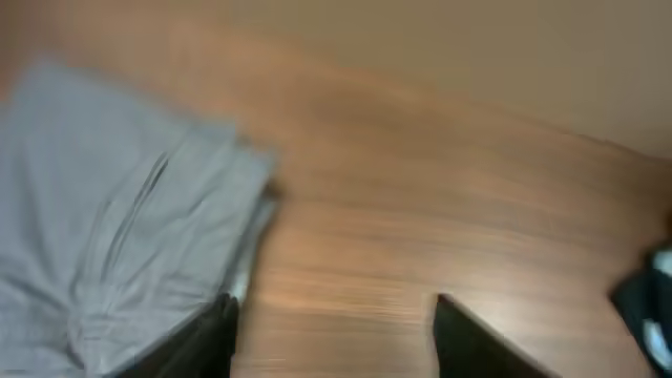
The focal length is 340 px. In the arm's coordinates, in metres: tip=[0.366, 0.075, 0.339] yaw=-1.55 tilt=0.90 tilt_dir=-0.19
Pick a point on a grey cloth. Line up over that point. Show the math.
Grey cloth: pixel (137, 209)
Where the gripper would land: (260, 331)
Error right in the image: about -0.129 m
Error up in the image: about 0.102 m
Image right, in the arm's axes = (cos(yaw), sin(yaw)) = (cos(-1.55), sin(-1.55)) = (0.021, -1.000)
Image up, in the arm's axes = (-sin(yaw), cos(yaw)) = (1.000, 0.021)
Move = error right * image right + error up * image up = -0.129 * (0.021, -1.000) + 0.102 * (1.000, 0.021) = (0.099, 0.131) m
Goal = tip + move = (0.366, 0.075) + (0.099, 0.131) = (0.465, 0.206) m
Distance to move = sqrt(0.099^2 + 0.131^2) = 0.164 m
Already lined up (within 0.02 m)? 0.164 >= 0.02, so no
